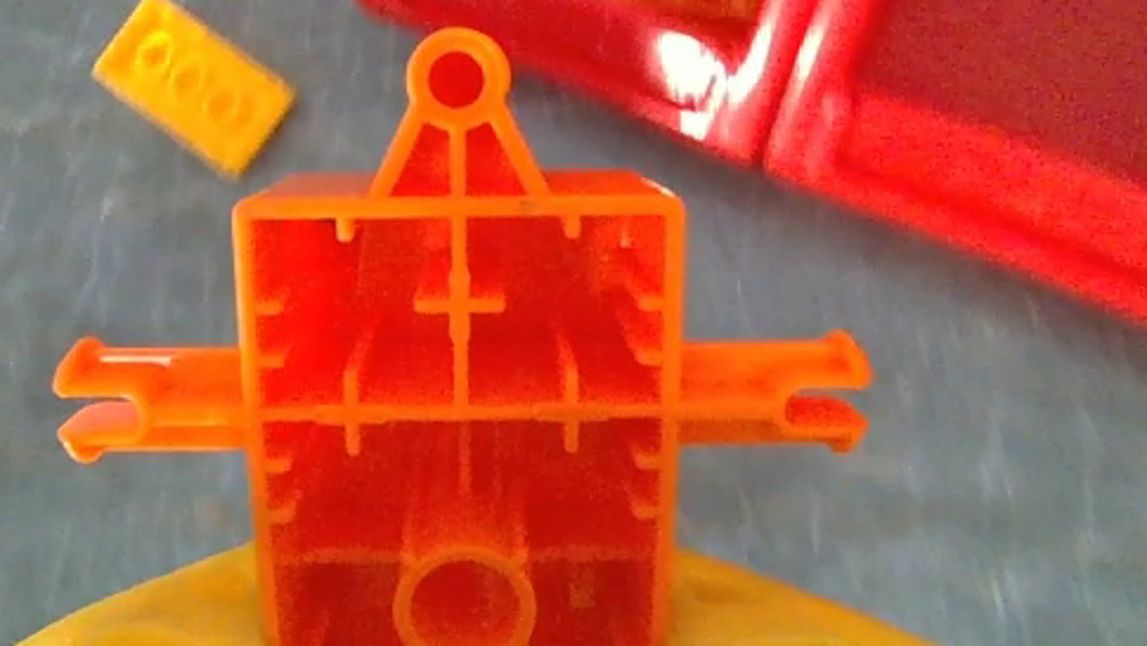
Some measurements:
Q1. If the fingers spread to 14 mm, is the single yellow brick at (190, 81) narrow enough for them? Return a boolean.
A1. false

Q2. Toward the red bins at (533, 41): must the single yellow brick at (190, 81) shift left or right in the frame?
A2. right

